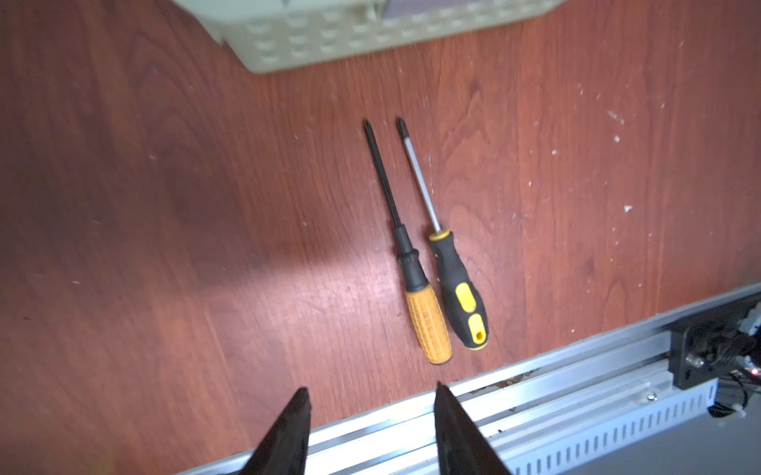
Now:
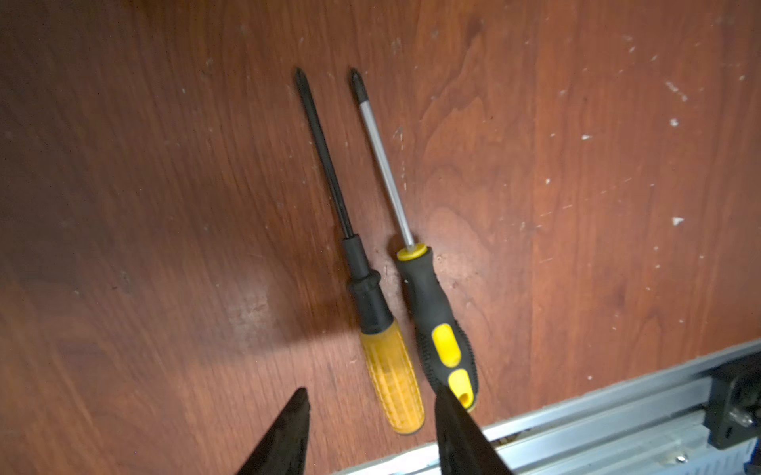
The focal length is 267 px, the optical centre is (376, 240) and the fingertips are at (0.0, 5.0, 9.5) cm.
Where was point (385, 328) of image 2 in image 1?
[423, 288]
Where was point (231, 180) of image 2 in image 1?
[322, 192]
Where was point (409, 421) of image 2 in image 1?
[442, 353]
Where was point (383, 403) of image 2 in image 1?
[423, 341]
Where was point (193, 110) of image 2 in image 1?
[301, 149]
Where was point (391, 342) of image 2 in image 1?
[428, 298]
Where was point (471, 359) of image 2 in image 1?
[483, 309]
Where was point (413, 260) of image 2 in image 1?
[440, 240]
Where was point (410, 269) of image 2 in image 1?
[438, 246]
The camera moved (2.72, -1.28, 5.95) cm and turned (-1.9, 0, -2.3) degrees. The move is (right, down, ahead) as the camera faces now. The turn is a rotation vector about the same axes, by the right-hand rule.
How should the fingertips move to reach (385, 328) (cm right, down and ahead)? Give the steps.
Match in image 1: (423, 288)
Lens distortion: small
Without the rotation = (423, 288) rotated by (1.9, 0, 2.3) degrees = (421, 281)
Disparity in y = 281 - 328 = -47 px
Pixels from centre = 281 - 240 = 41 px
Depth = (focal length * move down - pixels from centre * move ahead) / disparity = (267 * (-1.28) - 41 * 5.95) / (-47) = (-341.76 - 243.95) / (-47) = -585.71 / (-47) = 12.5 cm
Right of the camera: about 0.4 cm
Down from the camera: about 3.9 cm
Offset = (right, down, depth) - fingertips = (0.4, 3.9, 12.5) - (0.0, 5.0, 9.5) = (0.4, -1.1, 3.0) cm
Between the fingers? no
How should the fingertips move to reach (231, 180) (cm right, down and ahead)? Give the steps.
Match in image 1: (322, 192)
Lens distortion: small
Without the rotation = (322, 192) rotated by (1.9, 0, 2.3) degrees = (324, 181)
Disparity in x = 324 - 231 = 93 px
Pixels from centre = 324 - 376 = -52 px
Depth = (focal length * move right - pixels from centre * move ahead) / disparity = (267 * 2.72 - (-52) * 5.95) / 93 = (726.24 - (-309.4)) / 93 = 1035.64 / 93 = 11.1 cm
Right of the camera = (x - centre x) * depth / focal length = (231 - 376) * 11.1 / 267 = -6.0 cm
Down from the camera = (y - centre y) * depth / focal length = (180 - 240) * 11.1 / 267 = -2.5 cm
Offset = (right, down, depth) - fingertips = (-6.0, -2.5, 11.1) - (0.0, 5.0, 9.5) = (-6.0, -7.5, 1.6) cm
Between the fingers? no
